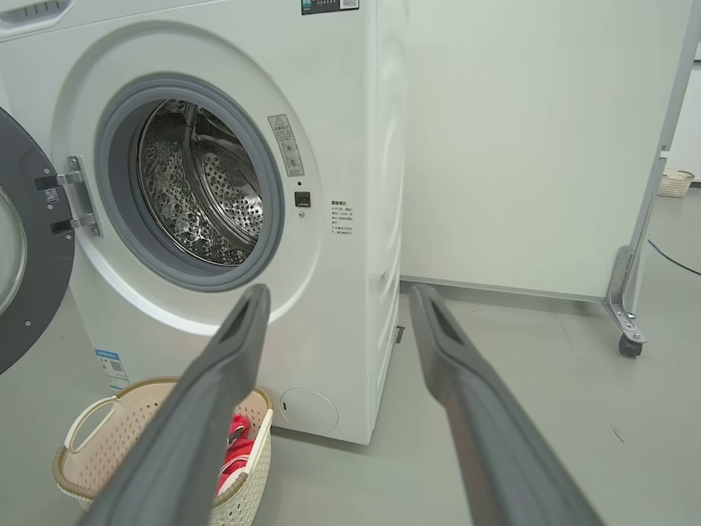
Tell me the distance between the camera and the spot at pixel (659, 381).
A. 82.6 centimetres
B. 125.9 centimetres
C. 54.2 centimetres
A. 82.6 centimetres
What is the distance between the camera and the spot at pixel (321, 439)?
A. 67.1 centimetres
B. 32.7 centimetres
A. 67.1 centimetres
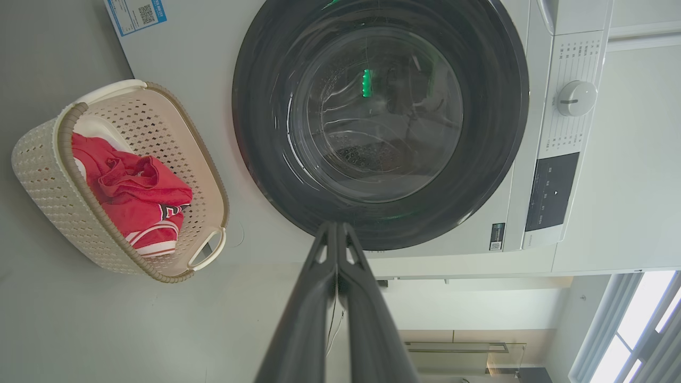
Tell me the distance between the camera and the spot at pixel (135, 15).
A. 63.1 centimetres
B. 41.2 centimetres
B. 41.2 centimetres
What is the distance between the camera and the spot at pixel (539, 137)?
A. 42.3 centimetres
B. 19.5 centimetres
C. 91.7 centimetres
A. 42.3 centimetres
